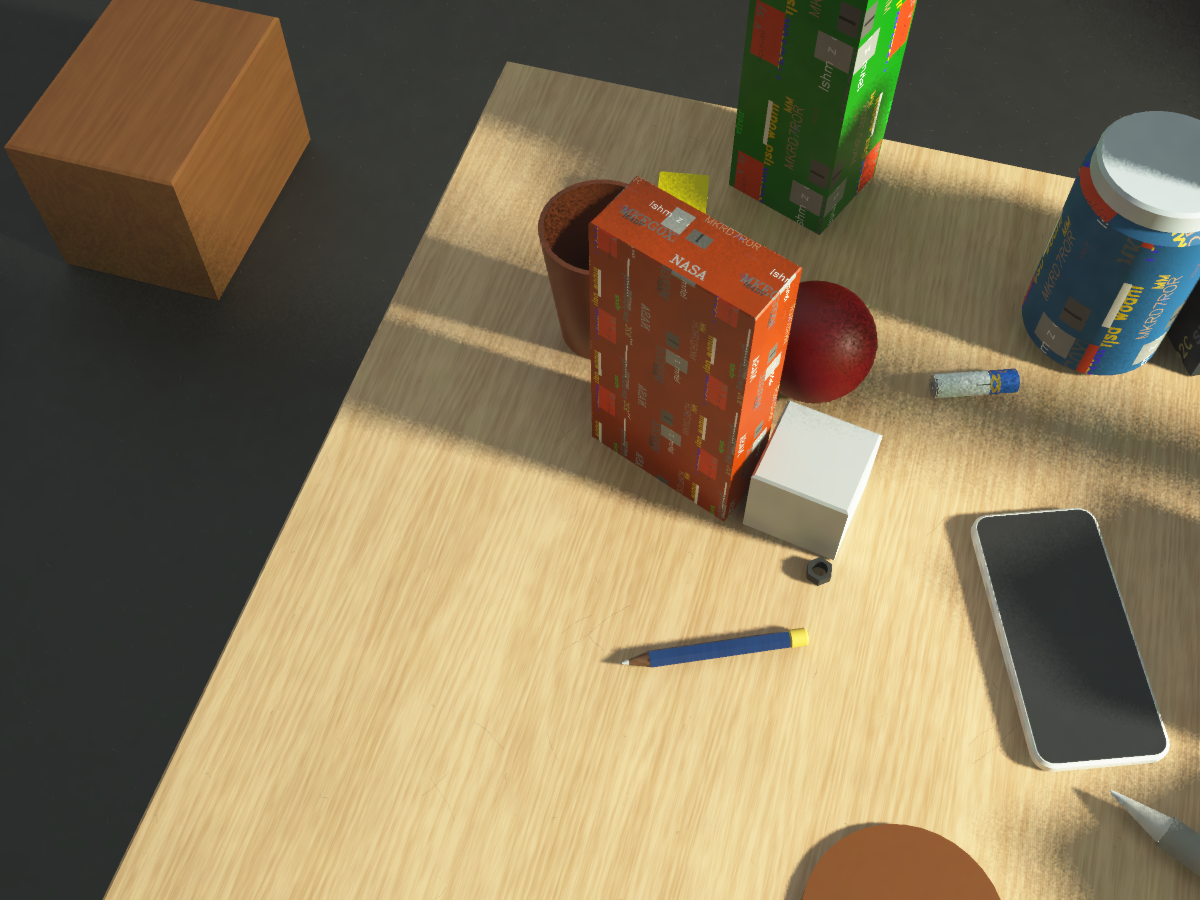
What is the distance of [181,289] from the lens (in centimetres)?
196.8

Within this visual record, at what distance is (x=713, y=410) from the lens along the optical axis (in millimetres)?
660

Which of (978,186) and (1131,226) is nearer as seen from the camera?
(1131,226)

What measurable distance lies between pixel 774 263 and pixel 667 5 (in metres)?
1.847

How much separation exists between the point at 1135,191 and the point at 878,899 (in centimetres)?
37.8

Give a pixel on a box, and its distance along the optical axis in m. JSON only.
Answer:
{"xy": [685, 343], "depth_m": 0.632}

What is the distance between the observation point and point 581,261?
791mm

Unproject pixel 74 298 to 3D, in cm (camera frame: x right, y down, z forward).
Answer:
(-78.5, -22.6, 197.1)

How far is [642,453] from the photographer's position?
0.743 m

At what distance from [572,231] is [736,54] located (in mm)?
1591

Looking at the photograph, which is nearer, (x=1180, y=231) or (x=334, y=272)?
(x=1180, y=231)

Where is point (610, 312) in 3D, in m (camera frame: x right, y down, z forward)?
(0.005, -0.068, 0.656)

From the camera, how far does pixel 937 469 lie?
29.80 inches

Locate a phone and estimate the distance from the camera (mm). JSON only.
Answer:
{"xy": [1067, 641], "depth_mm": 692}

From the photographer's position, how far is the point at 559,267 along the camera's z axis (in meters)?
0.721

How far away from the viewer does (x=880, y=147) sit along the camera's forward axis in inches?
33.61

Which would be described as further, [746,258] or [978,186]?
[978,186]

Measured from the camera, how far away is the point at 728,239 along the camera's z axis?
60.6cm

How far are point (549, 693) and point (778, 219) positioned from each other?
0.355 meters
